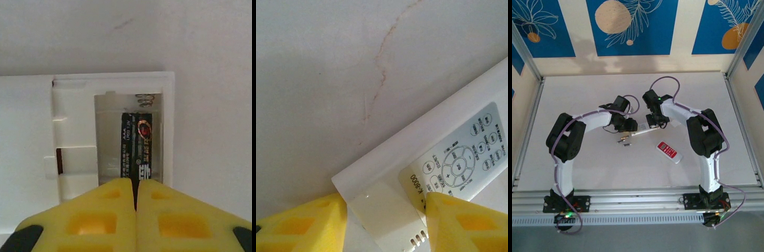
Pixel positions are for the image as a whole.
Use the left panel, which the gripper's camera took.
What is the projected distance from the fingertips to the battery at column 138, row 147 along the approach direction? I need it in millimetres.
Answer:
The battery at column 138, row 147 is 10 mm ahead.
Give the along-axis distance from the fingertip plane to the metal coil spring at column 144, row 101. I need it in millimetres.
Answer:
Approximately 18 mm.
Which horizontal and vertical shift centers the end effector on the battery at column 138, row 147? I need it in millimetres.
Answer:
Shift it 0 mm to the right and 11 mm up.
Tell me the sideways offset of the metal coil spring at column 144, row 101 relative to the end effector. I need it in millimetres.
Answer:
Looks like 2 mm to the right.
